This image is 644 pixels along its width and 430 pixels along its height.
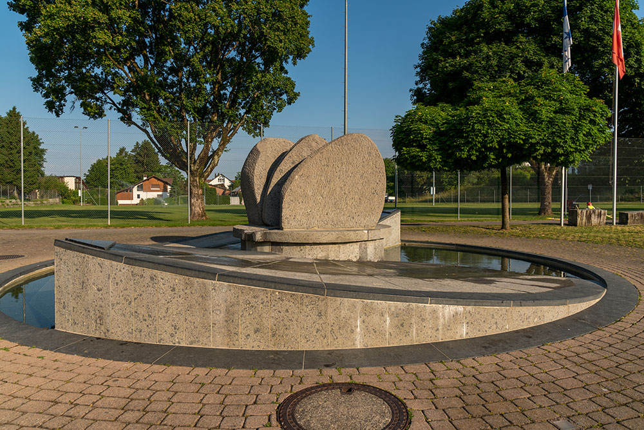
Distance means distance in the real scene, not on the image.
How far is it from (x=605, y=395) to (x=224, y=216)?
27016mm

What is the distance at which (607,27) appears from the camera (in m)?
21.0

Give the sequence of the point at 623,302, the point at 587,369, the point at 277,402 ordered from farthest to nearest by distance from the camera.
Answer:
the point at 623,302
the point at 587,369
the point at 277,402

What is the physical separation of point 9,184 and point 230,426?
73782 mm

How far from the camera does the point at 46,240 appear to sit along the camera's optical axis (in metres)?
13.5

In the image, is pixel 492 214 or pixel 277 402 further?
pixel 492 214

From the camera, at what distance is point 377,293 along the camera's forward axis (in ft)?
13.3

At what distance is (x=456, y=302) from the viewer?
13.8 feet

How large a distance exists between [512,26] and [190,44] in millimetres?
17227

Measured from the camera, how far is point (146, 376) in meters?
3.41

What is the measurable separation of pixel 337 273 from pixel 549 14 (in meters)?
23.2

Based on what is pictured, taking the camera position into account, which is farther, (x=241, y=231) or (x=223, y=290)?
(x=241, y=231)

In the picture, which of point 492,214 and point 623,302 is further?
point 492,214

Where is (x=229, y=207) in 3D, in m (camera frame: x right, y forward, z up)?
(-10.67, 45.50, 0.89)

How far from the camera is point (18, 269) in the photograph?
7.73 metres

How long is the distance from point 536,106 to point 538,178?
14179 mm

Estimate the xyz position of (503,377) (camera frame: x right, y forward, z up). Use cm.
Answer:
(157, 342, -141)

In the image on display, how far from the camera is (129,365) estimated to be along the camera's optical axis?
364 cm

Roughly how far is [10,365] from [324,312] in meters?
2.96

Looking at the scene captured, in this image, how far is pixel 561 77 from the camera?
52.7ft

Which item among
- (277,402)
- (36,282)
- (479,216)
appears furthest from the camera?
(479,216)

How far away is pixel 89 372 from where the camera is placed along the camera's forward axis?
3.50 metres

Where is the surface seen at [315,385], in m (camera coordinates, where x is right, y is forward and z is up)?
(-0.05, 3.24, -1.40)
